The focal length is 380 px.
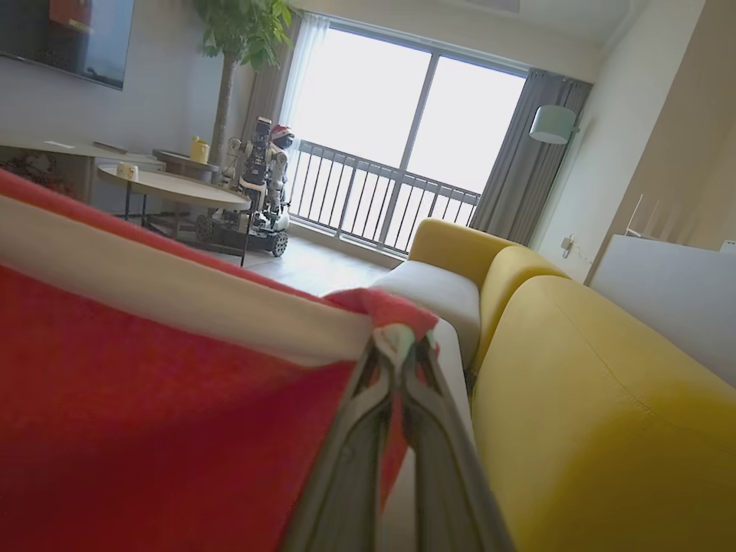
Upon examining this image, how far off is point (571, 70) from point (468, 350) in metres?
2.973

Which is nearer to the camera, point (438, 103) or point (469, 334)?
point (469, 334)

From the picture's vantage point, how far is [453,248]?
9.297 feet

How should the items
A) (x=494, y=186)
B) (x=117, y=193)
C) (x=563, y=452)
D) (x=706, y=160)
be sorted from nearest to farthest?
(x=563, y=452), (x=706, y=160), (x=117, y=193), (x=494, y=186)

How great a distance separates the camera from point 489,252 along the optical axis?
2724 mm

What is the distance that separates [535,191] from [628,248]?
2.284 m

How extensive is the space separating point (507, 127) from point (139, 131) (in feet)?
9.991

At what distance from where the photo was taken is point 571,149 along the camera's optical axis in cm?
315.2

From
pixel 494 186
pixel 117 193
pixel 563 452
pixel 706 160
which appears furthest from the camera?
pixel 494 186

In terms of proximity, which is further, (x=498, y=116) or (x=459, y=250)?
(x=498, y=116)

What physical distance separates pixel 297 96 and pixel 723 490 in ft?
14.136

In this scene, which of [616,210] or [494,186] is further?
[494,186]

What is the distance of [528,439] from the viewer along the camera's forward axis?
68.4cm

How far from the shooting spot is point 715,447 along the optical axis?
0.398 meters

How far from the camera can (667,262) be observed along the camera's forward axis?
41.04 inches

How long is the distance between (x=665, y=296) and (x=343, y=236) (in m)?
3.448

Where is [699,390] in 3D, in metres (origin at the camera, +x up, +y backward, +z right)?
(-0.152, -0.459, 0.445)

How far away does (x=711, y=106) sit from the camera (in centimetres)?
142.6

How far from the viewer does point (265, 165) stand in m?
2.945

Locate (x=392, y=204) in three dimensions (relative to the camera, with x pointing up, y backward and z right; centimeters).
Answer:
(76.1, -409.3, 26.3)

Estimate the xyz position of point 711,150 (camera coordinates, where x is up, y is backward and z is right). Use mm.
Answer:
(511, -1437, 1381)

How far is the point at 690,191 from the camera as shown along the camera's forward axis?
57.89 inches

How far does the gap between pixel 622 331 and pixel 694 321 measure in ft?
0.983
